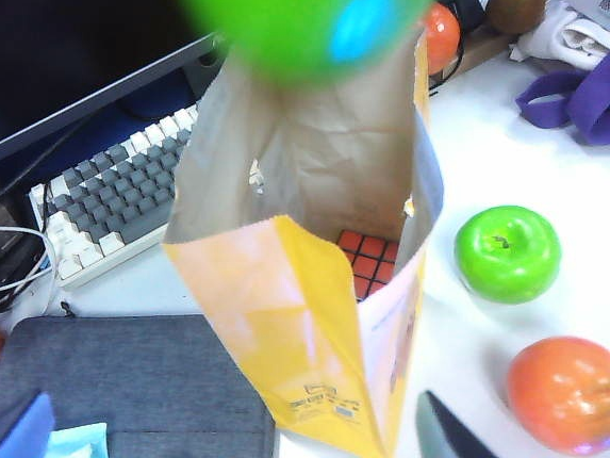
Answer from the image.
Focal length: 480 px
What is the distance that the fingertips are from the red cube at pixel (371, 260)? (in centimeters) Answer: 32.1 centimeters.
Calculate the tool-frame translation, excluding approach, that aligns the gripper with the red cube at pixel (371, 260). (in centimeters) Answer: The sideways and vertical offset from the gripper's axis to the red cube at pixel (371, 260) is 8.4 centimeters to the right and 15.8 centimeters down.
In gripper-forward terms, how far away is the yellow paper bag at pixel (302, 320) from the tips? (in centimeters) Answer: That'd be 9.9 centimeters.
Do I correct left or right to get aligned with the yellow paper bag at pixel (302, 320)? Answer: That's right.
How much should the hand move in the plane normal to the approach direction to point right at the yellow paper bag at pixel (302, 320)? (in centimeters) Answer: It's 1.9 centimeters to the right and 7.1 centimeters down.
